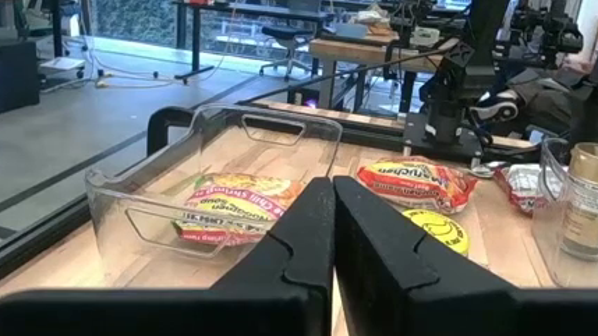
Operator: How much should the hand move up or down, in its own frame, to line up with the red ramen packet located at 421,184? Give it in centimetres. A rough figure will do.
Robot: down by 20
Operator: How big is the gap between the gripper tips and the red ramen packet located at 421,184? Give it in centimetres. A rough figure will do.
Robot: 45
